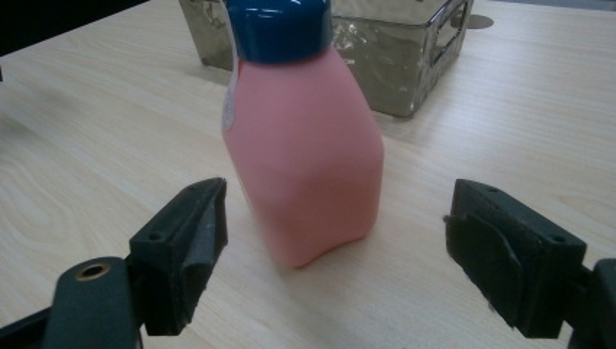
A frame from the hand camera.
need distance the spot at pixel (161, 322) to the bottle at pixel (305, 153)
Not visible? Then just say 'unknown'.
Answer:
around 7.7 centimeters
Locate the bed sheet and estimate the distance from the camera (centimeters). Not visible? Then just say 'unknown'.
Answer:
unknown
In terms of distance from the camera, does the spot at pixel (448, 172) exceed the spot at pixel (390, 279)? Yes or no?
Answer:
yes
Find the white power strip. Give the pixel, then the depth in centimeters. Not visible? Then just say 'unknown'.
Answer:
unknown
